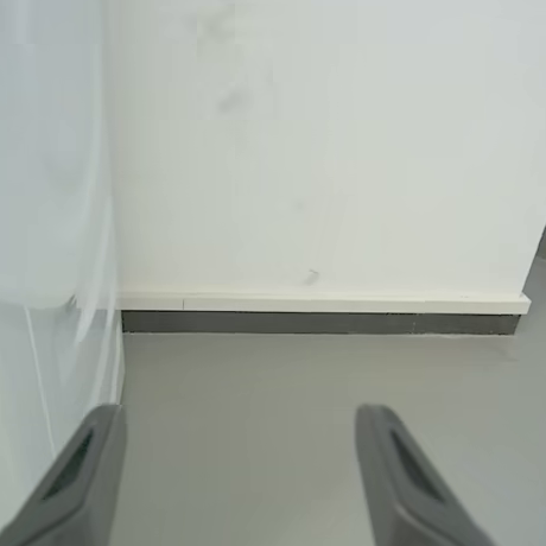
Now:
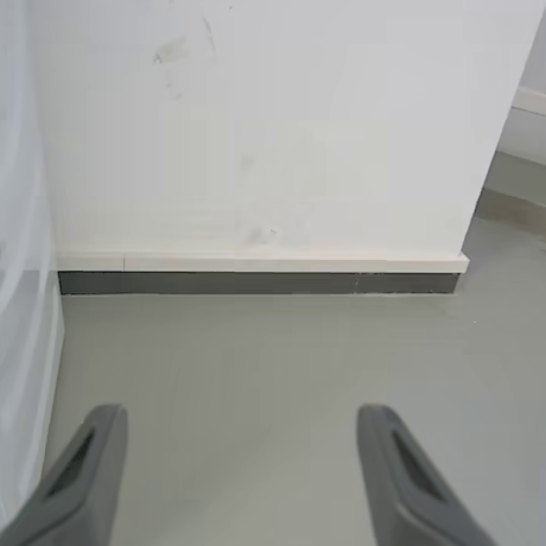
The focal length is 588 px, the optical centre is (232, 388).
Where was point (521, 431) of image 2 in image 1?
out of view
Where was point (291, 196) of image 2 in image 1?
[349, 238]
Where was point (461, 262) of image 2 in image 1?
[522, 303]
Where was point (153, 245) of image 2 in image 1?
[212, 285]
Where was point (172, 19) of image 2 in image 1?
[237, 72]
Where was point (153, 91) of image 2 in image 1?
[217, 140]
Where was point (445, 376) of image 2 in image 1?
[507, 420]
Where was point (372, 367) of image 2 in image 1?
[430, 409]
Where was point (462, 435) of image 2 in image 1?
[526, 481]
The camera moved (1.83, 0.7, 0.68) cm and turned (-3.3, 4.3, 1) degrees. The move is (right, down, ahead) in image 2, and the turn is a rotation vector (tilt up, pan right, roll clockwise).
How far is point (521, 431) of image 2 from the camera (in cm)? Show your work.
Same point in image 1: out of view, so can't triangulate
Depth by eye ≈ 80.5 cm
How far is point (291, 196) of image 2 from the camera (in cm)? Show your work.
Same point in image 1: (349, 238)
Lens distortion: small
Without the rotation = (349, 238) rotated by (3.3, -4.3, -1) degrees = (302, 202)
Disparity in x = 302 - 291 = 11 px
Pixels from centre = 302 - 232 = 70 px
Depth = (focal length * move right - pixels from centre * move ahead) / disparity = (588 * 1.83 - 70 * 0.68) / 11 = (1076.04 - 47.6) / 11 = 1028.44 / 11 = 93.5 cm
